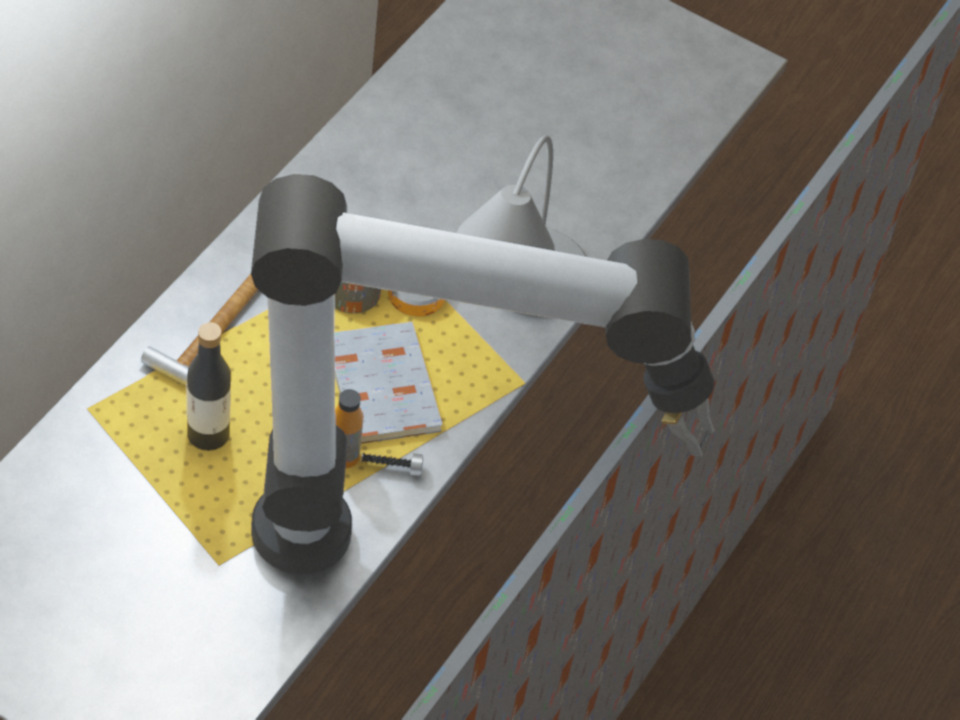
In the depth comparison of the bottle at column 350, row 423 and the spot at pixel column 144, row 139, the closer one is the bottle at column 350, row 423.
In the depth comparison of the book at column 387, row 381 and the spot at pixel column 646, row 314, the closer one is the spot at pixel column 646, row 314.
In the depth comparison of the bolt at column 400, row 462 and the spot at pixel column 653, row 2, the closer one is the bolt at column 400, row 462.
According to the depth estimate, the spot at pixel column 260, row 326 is 3.52 metres from the camera.
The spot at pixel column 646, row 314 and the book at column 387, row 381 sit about 0.65 metres from each other.
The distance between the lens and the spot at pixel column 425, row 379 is 3.46 metres.
